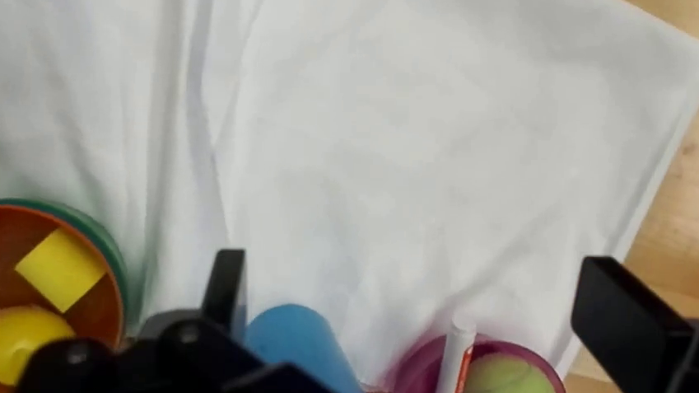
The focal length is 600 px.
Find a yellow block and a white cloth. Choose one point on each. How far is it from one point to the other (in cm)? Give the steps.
Yellow block: pixel (61, 269), depth ≈ 32.1 cm
White cloth: pixel (460, 129), depth ≈ 40.7 cm
Offset in the image plane ≈ 25.0 cm
Depth offset = 40.7 − 32.1 = 8.6 cm
Distance = √(offset in the image plane² + depth offset²) = √(25.0² + 8.6²) = 26.4 cm
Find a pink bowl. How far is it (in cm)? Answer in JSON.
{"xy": [418, 383], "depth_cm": 42.1}
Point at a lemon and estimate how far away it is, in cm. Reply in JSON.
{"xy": [11, 343], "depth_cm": 32.2}
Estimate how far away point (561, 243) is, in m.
0.427
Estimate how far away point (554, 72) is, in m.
0.409
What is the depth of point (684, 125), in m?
0.424
